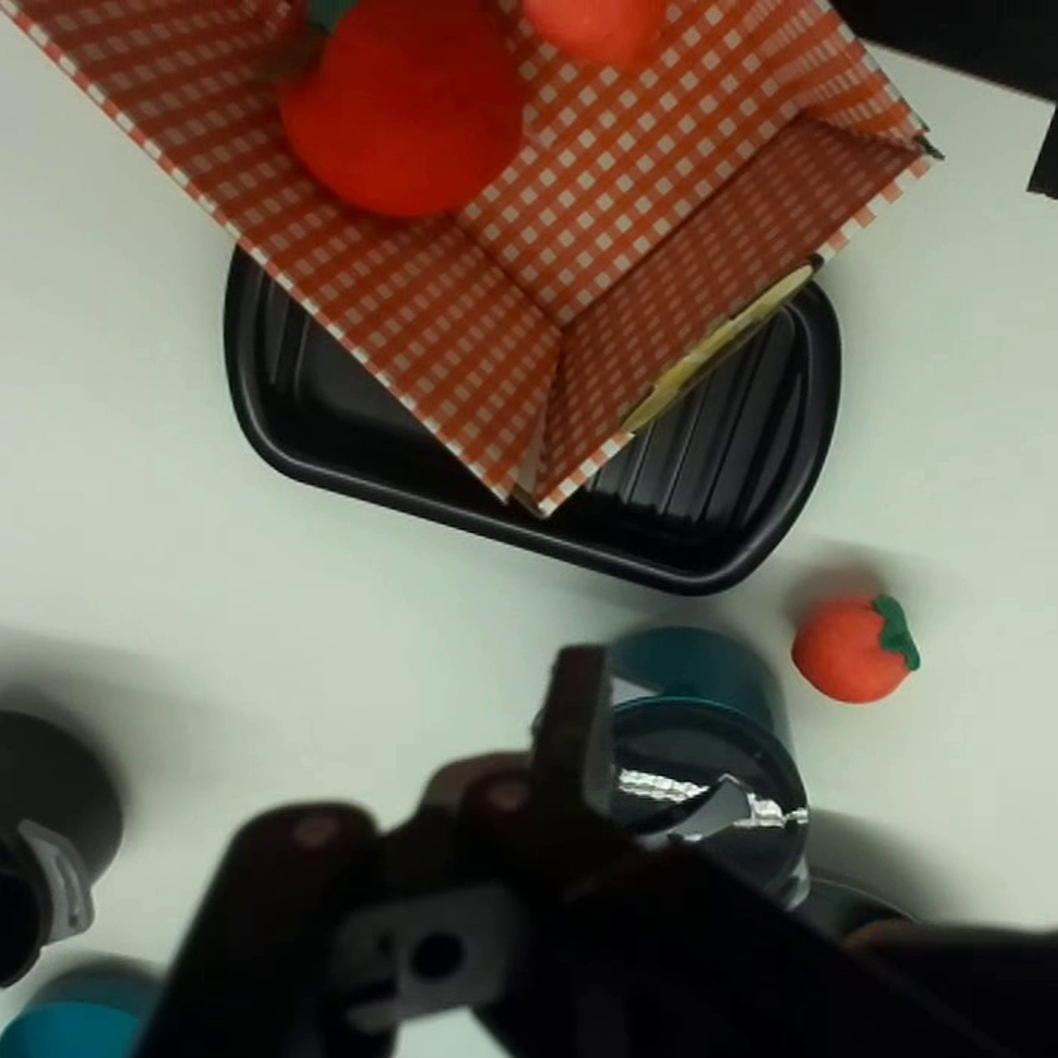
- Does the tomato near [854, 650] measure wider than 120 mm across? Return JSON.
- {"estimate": false}
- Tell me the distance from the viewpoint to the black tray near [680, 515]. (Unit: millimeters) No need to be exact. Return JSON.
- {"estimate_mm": 516}
